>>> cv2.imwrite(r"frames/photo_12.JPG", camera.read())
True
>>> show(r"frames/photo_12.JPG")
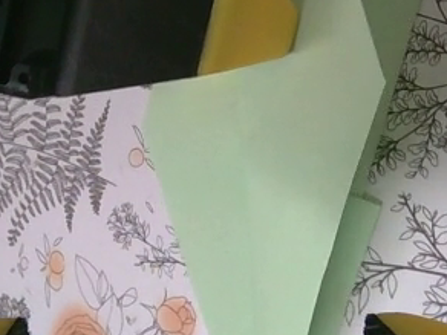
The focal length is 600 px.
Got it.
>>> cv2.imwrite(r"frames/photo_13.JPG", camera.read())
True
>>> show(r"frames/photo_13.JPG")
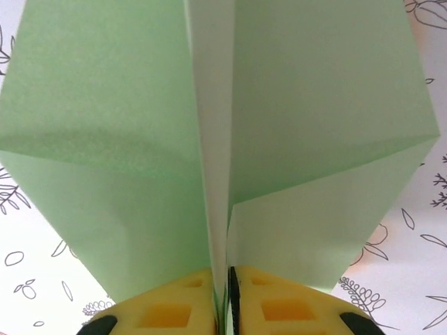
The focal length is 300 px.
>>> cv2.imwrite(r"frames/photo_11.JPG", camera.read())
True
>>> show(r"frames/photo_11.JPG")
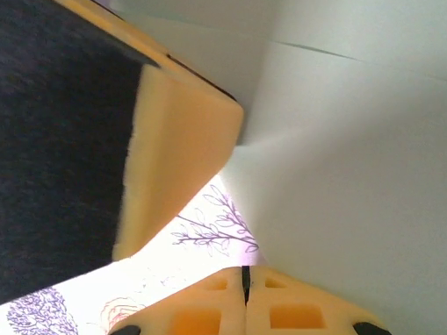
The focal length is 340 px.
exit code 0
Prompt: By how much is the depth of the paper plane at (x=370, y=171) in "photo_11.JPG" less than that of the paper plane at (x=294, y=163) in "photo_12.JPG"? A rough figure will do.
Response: 11cm.

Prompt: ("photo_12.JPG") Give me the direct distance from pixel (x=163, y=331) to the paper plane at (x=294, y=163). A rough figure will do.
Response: 9cm.

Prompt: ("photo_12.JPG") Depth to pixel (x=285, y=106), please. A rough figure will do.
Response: 19cm.

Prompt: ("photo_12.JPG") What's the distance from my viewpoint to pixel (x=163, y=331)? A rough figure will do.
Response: 23cm.

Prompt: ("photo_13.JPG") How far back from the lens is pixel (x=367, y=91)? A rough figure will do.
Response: 8cm.

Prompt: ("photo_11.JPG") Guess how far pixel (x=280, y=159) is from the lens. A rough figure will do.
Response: 8cm.

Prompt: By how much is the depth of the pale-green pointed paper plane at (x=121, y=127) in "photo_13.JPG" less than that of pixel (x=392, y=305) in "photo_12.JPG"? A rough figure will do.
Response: 11cm.

